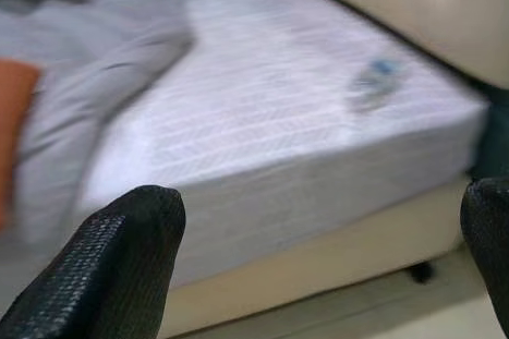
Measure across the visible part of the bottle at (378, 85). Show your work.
Physical size ~ 6.8 cm
Endpoints: (364, 70), (388, 96)
Apparent size = sqrt((388 - 364)**2 + (96 - 70)**2) = 35 px
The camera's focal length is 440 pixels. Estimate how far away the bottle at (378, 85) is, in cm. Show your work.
Distance = focal length * physical size / apparent size = 440 * 6.8 / 35 = 85.5 cm
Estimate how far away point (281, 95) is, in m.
0.826
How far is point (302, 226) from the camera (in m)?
0.770
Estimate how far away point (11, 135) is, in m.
0.597
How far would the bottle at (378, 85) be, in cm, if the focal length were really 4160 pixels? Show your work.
Distance = focal length * physical size / apparent size = 4160 * 6.8 / 35 = 808.2 cm
